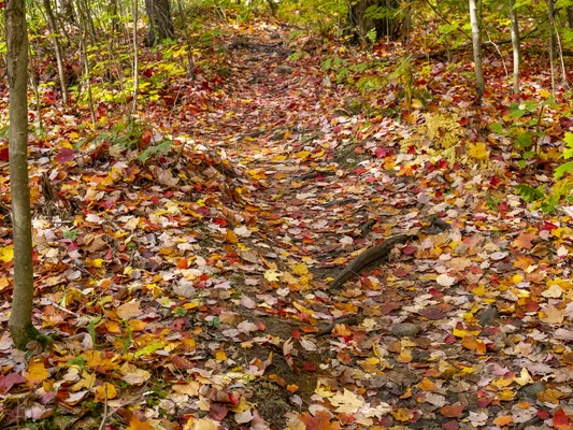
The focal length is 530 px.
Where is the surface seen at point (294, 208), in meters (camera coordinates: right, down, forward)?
(0.08, -0.07, 5.50)

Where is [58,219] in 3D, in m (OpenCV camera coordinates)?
(-1.74, 0.04, 4.11)

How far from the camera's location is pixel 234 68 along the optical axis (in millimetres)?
11453

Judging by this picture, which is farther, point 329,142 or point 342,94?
point 342,94

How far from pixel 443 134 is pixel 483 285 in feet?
7.25

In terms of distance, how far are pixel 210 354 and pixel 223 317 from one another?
33 centimetres

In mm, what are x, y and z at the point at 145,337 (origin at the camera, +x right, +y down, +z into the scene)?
(-788, 683, 2996)

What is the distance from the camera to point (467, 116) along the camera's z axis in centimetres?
593

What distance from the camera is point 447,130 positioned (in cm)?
567

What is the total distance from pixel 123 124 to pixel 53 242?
1.71 meters

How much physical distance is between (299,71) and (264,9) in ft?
23.7

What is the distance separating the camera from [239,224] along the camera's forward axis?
15.4 ft

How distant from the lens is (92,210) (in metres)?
4.28

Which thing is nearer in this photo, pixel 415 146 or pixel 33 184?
pixel 33 184

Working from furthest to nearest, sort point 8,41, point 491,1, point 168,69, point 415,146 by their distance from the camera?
point 168,69 → point 491,1 → point 415,146 → point 8,41

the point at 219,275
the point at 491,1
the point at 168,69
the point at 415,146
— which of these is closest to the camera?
the point at 219,275

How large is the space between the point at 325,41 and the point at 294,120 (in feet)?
14.1

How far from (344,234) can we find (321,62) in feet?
19.5

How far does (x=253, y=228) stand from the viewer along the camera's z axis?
15.5 ft

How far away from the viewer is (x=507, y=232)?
4.46 meters

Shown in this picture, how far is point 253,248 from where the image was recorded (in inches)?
171

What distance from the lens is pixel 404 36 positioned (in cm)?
982

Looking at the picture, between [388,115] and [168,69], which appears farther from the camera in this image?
[168,69]
